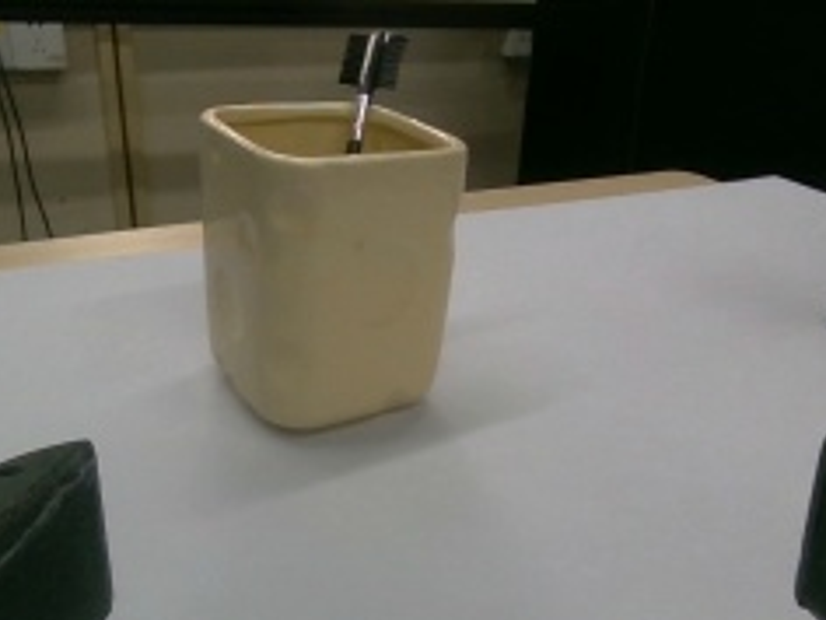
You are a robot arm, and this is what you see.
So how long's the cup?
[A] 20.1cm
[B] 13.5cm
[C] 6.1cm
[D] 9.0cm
[B] 13.5cm
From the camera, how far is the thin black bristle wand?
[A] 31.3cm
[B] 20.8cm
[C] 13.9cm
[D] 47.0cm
[A] 31.3cm
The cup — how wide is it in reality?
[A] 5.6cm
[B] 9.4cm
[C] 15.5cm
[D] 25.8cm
[B] 9.4cm
